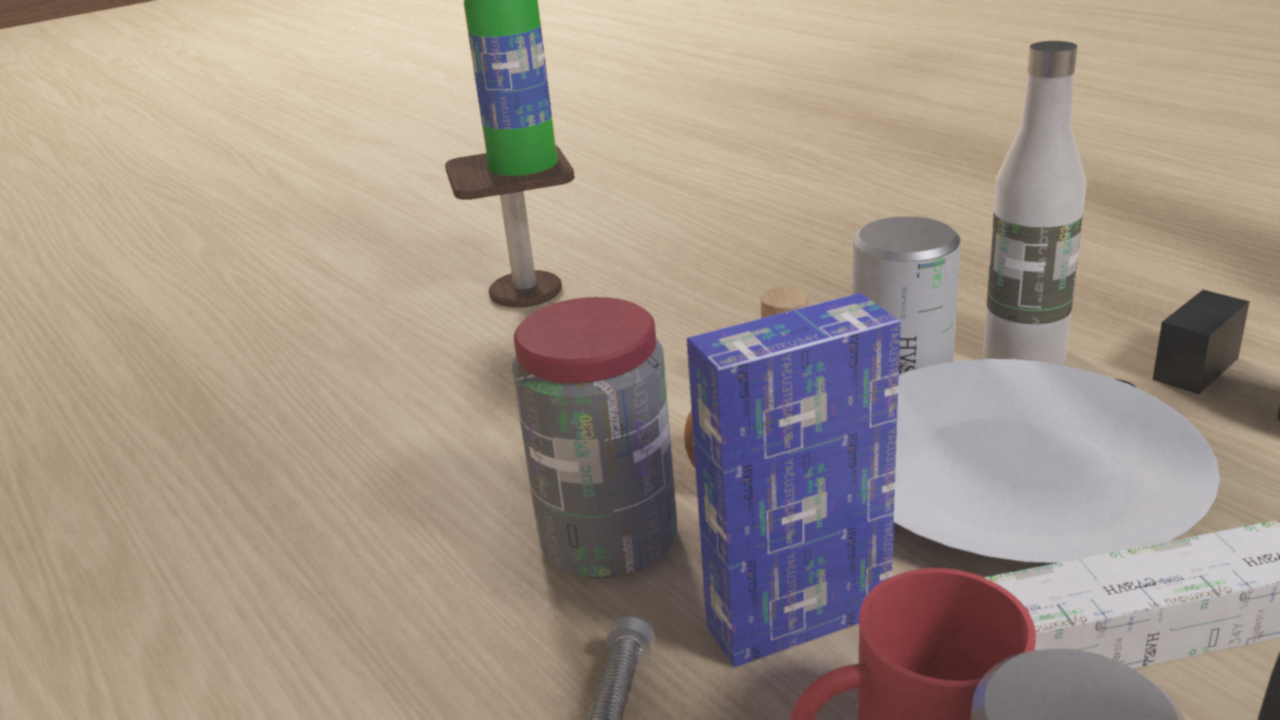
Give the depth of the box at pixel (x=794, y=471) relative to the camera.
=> Somewhere near 21.3 inches.
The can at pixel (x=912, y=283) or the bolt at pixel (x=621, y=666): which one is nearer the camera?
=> The bolt is the nearer one.
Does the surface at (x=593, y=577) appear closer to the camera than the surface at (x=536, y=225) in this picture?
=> yes
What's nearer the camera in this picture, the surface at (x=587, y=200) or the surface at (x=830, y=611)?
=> The surface at (x=830, y=611) is closest.
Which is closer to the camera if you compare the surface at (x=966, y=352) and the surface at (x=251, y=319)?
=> The surface at (x=966, y=352) is closest.
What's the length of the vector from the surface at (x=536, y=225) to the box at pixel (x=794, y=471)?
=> About 26.6 inches.
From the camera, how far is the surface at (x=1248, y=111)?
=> 50.9 inches.
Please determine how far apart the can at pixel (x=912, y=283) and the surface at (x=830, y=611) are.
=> I'd say 10.6 inches.
